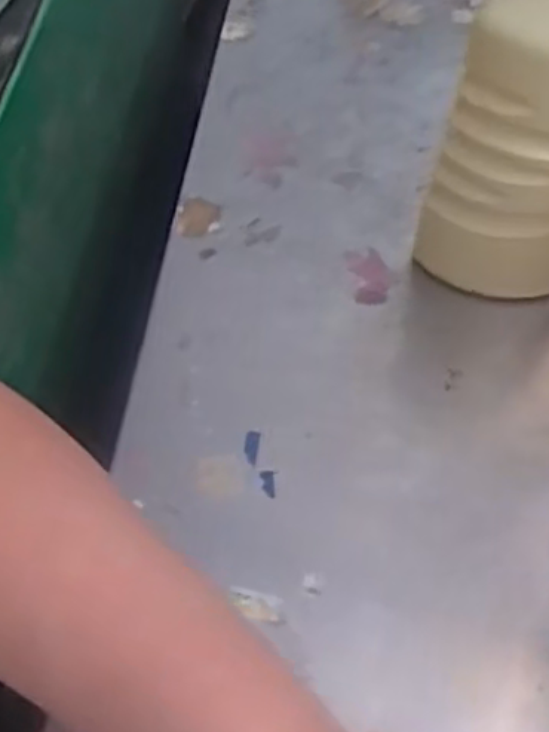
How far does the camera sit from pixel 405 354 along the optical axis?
0.51 meters

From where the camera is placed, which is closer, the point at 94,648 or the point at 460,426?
the point at 94,648

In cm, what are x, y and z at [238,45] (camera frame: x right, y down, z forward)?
(-2.5, -21.7, 62.3)

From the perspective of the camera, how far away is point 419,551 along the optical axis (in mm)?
455

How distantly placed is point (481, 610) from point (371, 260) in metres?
0.21

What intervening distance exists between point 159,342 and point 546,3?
0.25 metres

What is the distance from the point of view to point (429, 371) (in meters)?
0.51

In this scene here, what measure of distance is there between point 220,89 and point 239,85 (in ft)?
0.04

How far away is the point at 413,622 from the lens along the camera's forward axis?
438mm

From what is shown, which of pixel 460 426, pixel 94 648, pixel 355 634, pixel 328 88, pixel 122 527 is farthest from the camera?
pixel 328 88

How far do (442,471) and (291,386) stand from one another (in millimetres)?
90

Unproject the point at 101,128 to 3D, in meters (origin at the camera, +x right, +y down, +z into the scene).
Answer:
(-0.143, -0.196, 0.758)

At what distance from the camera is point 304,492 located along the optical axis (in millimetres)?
471

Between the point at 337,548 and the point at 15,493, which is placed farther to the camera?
the point at 337,548

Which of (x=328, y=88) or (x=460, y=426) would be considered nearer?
(x=460, y=426)

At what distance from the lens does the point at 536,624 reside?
17.29 inches

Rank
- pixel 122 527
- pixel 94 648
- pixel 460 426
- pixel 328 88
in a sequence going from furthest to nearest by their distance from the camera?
pixel 328 88 → pixel 460 426 → pixel 122 527 → pixel 94 648

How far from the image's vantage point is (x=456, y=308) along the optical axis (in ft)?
1.74

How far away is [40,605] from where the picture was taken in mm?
290

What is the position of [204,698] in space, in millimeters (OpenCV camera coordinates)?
(-20, 93, 266)

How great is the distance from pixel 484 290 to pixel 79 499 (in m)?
0.29

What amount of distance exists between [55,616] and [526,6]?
30.8 cm

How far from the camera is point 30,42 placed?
562 millimetres
